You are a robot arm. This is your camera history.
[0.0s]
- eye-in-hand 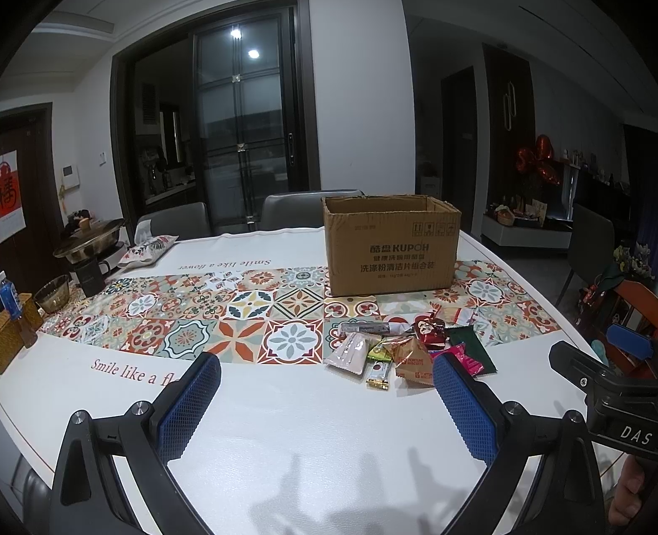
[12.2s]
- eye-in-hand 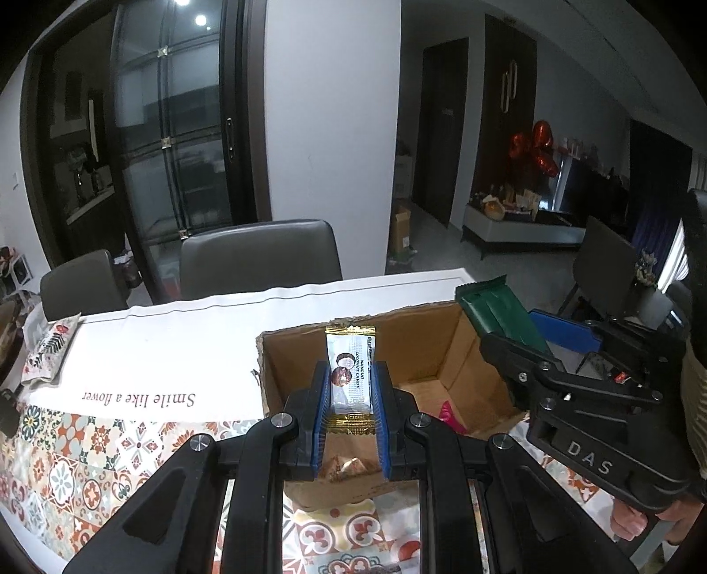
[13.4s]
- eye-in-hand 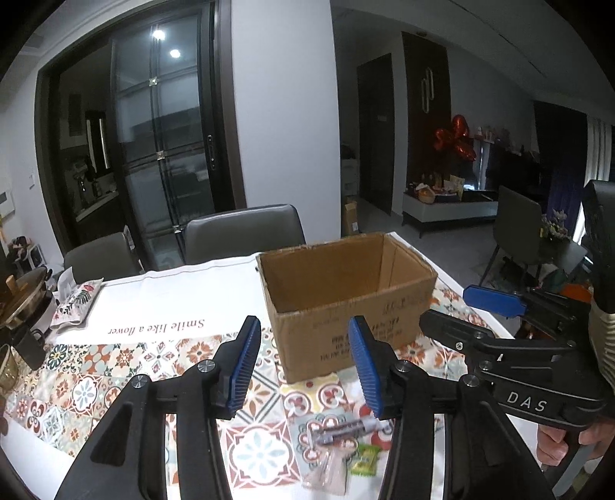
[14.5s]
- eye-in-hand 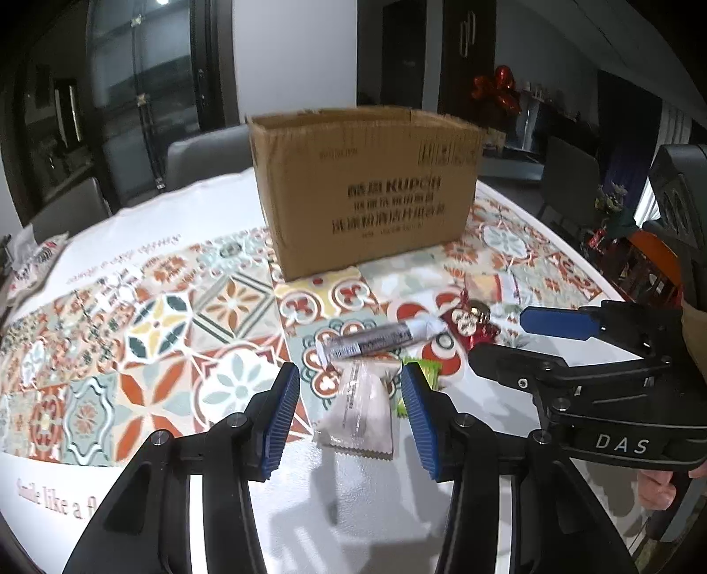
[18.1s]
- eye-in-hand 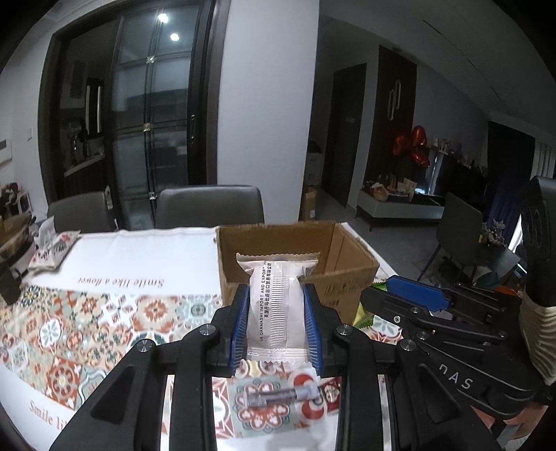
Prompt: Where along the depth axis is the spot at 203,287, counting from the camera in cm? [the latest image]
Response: 43.6 centimeters or so.

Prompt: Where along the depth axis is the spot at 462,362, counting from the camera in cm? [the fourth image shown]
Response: 20.9 centimeters or so.

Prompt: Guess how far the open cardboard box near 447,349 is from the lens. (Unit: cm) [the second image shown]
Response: 34.3 centimeters or so.

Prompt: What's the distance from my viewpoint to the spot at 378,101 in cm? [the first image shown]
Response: Its depth is about 128.5 centimeters.

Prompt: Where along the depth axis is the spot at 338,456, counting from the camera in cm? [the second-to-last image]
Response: 15.9 centimeters from the camera.

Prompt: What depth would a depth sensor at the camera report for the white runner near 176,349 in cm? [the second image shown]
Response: Around 41.3 centimeters.

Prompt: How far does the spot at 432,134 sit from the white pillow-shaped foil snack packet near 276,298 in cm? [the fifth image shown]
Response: I get 342.8 centimeters.

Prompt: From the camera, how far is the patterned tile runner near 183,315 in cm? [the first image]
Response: Somewhere near 42.8 centimeters.

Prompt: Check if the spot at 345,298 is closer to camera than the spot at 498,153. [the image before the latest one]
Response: Yes

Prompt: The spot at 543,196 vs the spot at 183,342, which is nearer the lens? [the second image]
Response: The nearer one is the spot at 183,342.

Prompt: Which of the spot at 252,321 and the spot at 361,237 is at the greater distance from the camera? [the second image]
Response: The more distant is the spot at 361,237.

